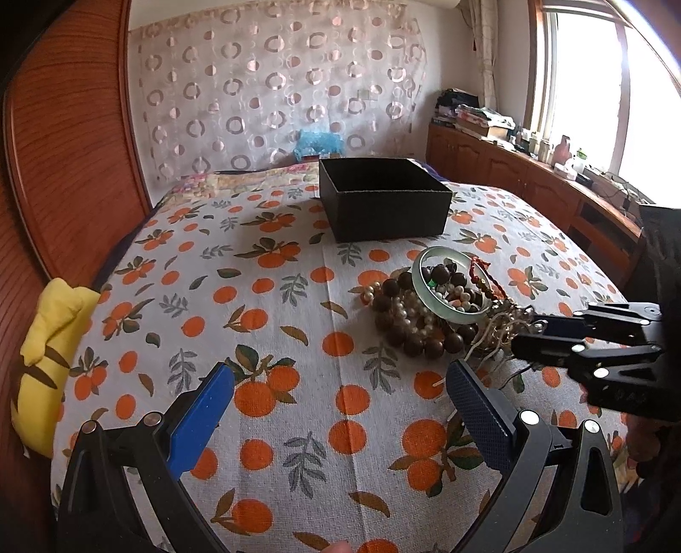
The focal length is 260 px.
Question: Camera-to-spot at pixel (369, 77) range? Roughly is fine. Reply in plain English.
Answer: Estimated at 1.5 m.

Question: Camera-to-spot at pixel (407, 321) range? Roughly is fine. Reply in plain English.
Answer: Estimated at 0.2 m.

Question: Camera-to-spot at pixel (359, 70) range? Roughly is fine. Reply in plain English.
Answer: Estimated at 1.5 m.

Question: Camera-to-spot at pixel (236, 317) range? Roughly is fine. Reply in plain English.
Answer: Estimated at 0.2 m.

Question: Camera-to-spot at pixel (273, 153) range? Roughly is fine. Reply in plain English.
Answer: Estimated at 1.8 m.

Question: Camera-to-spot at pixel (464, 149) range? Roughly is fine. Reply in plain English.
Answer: Estimated at 1.6 m.

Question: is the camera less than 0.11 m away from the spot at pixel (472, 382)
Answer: yep

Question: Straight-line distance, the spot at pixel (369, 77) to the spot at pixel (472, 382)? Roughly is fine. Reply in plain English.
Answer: Roughly 2.2 m.

